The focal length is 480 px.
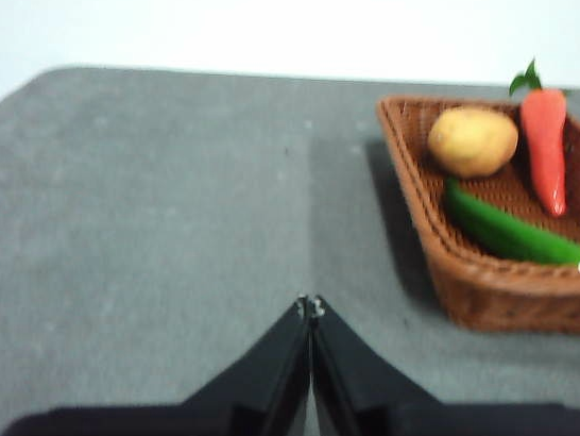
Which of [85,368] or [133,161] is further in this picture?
[133,161]

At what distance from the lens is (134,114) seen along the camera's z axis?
1.905 ft

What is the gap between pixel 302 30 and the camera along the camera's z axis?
0.716 m

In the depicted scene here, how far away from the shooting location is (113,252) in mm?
349

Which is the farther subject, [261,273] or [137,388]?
[261,273]

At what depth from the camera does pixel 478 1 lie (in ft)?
2.292

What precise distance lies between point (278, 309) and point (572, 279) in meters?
0.167

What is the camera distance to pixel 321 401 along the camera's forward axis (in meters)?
0.107

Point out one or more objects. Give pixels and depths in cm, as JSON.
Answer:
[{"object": "dark-green pepper", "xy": [515, 233], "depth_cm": 32.7}, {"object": "tan potato", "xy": [473, 139], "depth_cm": 41.4}, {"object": "brown wicker basket", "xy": [499, 283], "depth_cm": 24.4}, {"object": "red-orange carrot toy", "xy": [546, 147], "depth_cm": 42.3}]

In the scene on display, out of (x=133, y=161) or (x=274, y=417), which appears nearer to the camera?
(x=274, y=417)

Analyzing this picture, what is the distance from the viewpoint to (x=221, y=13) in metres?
0.702

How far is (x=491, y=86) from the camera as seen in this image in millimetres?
751

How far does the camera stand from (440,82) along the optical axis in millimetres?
762

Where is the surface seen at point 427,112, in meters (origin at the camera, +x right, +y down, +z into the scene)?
(0.141, -0.109, 0.489)

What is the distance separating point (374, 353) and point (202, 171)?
1.265 feet

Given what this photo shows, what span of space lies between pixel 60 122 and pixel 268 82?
0.964 ft

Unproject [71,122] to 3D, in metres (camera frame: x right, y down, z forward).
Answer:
(-0.242, -0.106, 0.548)

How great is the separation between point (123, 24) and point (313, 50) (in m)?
0.277
